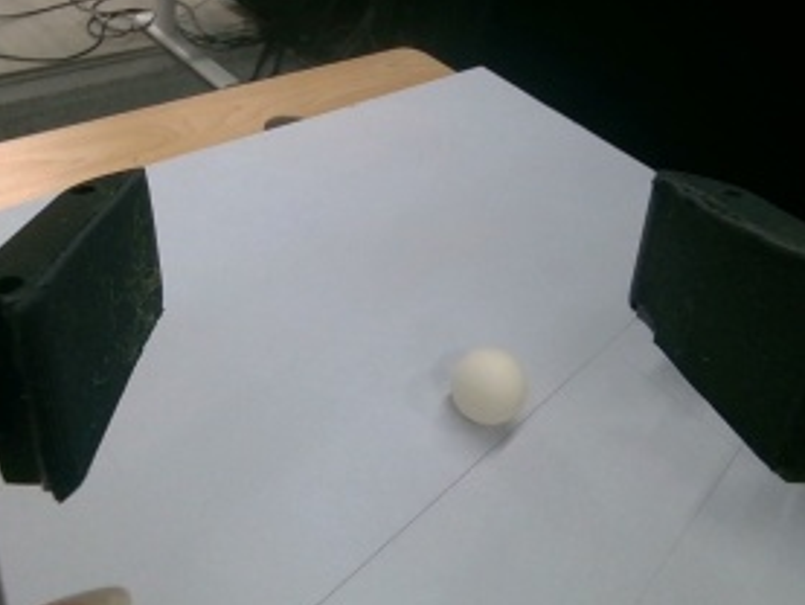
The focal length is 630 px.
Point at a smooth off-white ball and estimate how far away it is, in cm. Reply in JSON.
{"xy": [486, 376], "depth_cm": 32.1}
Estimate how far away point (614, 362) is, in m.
0.398
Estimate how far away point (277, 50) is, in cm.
213.9
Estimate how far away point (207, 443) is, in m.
0.302
